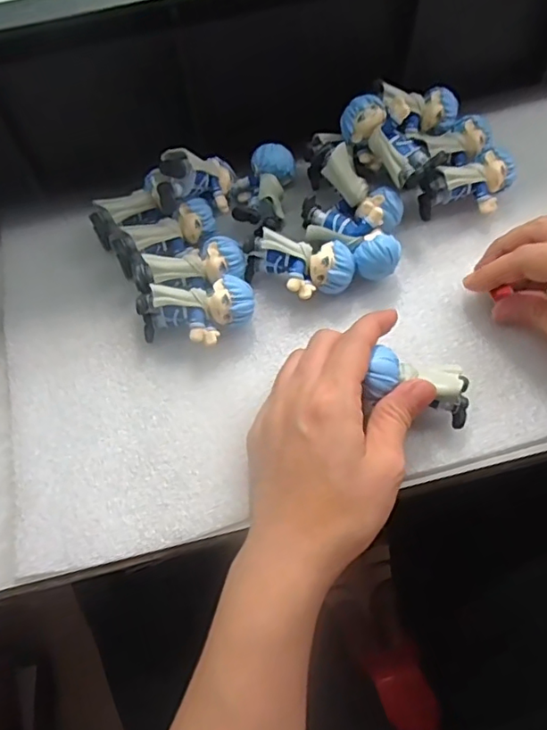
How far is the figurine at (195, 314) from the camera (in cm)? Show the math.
Endpoints: (138, 314), (255, 300)
Physical size ~ 6.5 cm
Size in pixels = sqrt((255 - 138)**2 + (314 - 300)**2) = 118 px
Focal length ~ 570 px
Distance from the camera = focal length * physical size / size in pixels = 570 * 6.5 / 118 = 31.4 cm
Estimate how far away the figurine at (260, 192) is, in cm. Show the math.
Endpoints: (274, 142), (254, 224)
Physical size ~ 5.2 cm
Size in pixels = sqrt((274 - 254)**2 + (224 - 142)**2) = 84 px
Distance from the camera = focal length * physical size / size in pixels = 570 * 5.2 / 84 = 35.3 cm
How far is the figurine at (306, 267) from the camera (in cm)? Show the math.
Endpoints: (244, 252), (355, 273)
Physical size ~ 6.5 cm
Size in pixels = sqrt((355 - 244)**2 + (273 - 252)**2) = 113 px
Distance from the camera = focal length * physical size / size in pixels = 570 * 6.5 / 113 = 32.8 cm
